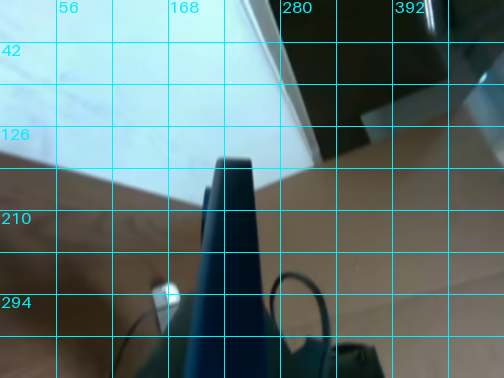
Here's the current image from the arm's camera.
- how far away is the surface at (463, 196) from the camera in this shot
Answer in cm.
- 87.1 cm
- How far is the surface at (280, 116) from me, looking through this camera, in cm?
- 61.5 cm
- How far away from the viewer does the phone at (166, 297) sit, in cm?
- 63.1 cm
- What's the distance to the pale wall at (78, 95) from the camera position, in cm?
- 37.4 cm
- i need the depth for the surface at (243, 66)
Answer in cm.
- 43.4 cm
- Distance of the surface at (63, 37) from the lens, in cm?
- 29.6 cm
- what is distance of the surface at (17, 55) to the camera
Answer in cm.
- 29.7 cm
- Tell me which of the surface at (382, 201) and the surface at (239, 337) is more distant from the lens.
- The surface at (382, 201)
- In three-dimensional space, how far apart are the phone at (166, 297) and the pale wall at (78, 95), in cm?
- 40.6 cm
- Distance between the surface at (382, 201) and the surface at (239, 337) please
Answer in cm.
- 93.7 cm
